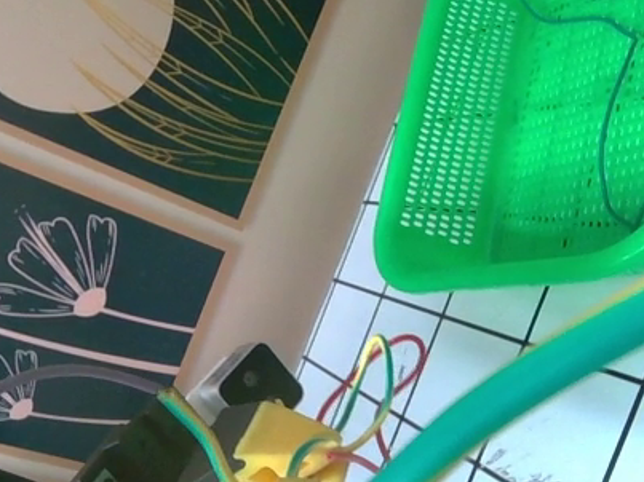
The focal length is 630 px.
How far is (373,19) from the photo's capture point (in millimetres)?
847

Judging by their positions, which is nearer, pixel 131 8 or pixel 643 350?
pixel 643 350

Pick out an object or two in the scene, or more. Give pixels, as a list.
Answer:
- green cable (545, 374)

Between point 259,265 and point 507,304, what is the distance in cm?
36.6

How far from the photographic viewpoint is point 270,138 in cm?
80.0

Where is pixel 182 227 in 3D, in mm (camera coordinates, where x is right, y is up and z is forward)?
(-170, 16, 761)

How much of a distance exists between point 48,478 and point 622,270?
666mm

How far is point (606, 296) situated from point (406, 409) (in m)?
0.205

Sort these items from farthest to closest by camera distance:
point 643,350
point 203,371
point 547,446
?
1. point 203,371
2. point 547,446
3. point 643,350

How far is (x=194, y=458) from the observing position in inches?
10.39

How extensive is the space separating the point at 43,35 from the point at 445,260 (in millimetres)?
485

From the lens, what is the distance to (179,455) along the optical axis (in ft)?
0.900

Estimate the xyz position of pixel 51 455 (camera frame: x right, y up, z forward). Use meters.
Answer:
(-0.324, -0.258, 0.714)

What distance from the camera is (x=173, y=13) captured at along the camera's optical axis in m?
0.730

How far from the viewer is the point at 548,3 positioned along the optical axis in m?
0.615

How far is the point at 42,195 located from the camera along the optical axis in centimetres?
68.3

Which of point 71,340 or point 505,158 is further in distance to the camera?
point 71,340

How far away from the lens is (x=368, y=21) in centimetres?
84.4
